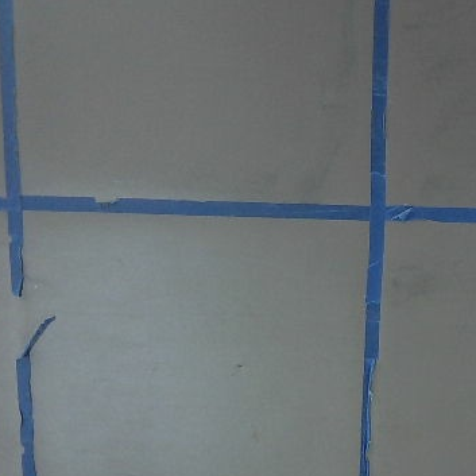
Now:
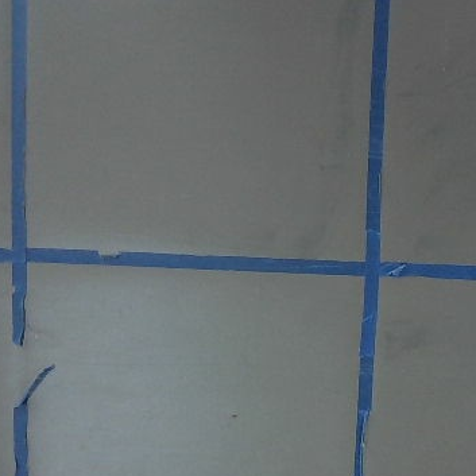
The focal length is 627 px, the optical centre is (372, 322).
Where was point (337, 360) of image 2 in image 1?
[343, 308]
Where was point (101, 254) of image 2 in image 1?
[98, 201]
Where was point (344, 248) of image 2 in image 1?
[348, 192]
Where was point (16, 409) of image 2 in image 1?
[19, 361]
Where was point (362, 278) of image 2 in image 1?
[367, 223]
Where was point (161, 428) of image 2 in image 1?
[165, 378]
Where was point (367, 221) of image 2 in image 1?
[371, 163]
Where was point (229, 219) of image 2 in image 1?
[229, 162]
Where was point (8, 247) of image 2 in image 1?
[3, 195]
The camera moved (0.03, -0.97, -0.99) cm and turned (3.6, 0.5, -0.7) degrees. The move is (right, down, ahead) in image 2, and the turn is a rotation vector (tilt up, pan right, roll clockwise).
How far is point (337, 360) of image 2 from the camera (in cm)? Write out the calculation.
In image 1: (343, 308)
Lens distortion: small
Corrected for the turn = (343, 308) rotated by (-3.6, -0.5, 0.7) degrees = (337, 347)
Parallax in y = 347 - 360 = -13 px
Pixels from centre = 347 - 322 = 25 px
Depth = (focal length · move down - pixels from centre · move ahead) / parallax = (627 · (-0.97) - 25 · (-0.99)) / (-13) = (-608.19 - (-24.75)) / (-13) = -583.44 / (-13) = 44.9 cm
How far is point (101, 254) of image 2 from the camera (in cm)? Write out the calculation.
In image 1: (98, 201)
Lens distortion: small
Corrected for the turn = (98, 201) rotated by (-3.6, -0.5, 0.7) degrees = (96, 238)
Parallax in y = 238 - 254 = -16 px
Pixels from centre = 238 - 322 = -84 px
Depth = (focal length · move down - pixels from centre · move ahead) / parallax = (627 · (-0.97) - (-84) · (-0.99)) / (-16) = (-608.19 - 83.16) / (-16) = -691.35 / (-16) = 43.2 cm
